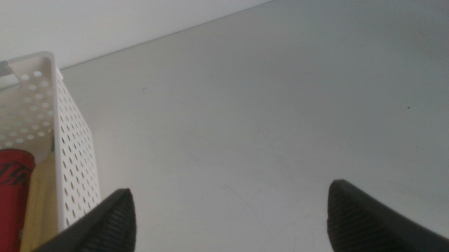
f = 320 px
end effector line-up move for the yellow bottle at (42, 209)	left 19.3 cm, down 12.8 cm
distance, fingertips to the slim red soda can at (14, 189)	35.5 cm
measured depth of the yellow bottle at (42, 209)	33.2 cm
